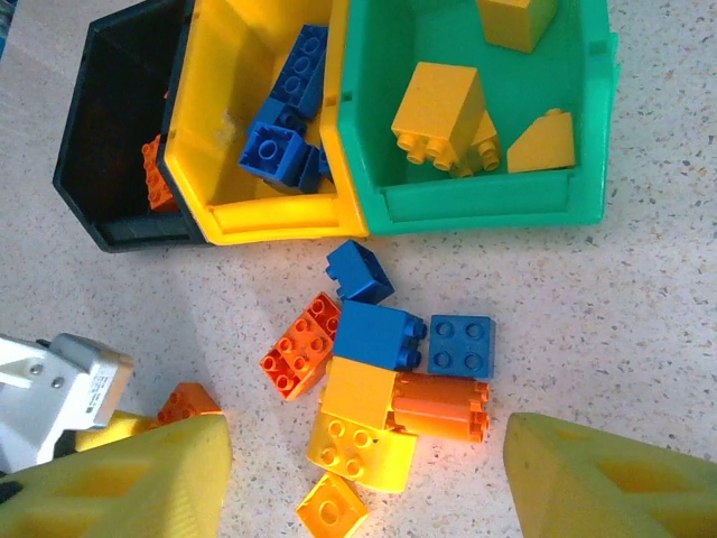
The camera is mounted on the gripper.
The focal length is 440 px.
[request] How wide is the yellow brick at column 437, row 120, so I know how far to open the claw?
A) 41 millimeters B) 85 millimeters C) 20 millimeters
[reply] A
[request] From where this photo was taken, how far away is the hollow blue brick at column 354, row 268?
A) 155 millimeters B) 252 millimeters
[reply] B
